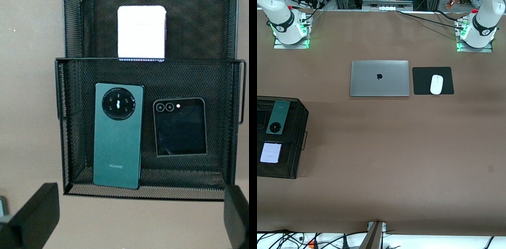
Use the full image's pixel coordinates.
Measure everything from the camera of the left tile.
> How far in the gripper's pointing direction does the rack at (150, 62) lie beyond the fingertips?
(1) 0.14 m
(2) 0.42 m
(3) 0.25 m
(3) 0.25 m
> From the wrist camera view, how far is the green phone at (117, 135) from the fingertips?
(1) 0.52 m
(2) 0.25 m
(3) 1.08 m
(2) 0.25 m
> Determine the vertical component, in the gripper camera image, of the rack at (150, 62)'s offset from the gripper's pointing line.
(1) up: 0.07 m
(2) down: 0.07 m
(1) up: 0.07 m
